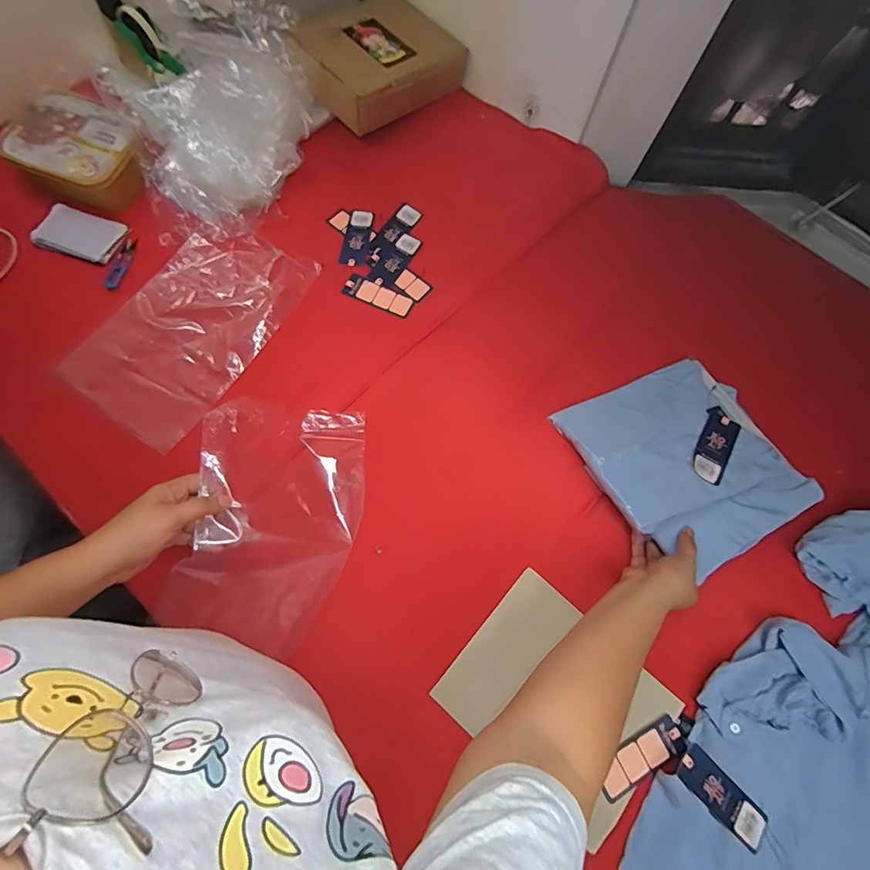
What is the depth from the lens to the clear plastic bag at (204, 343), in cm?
70.6
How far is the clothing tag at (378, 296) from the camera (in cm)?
75.0
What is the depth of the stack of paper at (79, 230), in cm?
74.5
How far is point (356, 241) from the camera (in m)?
0.786
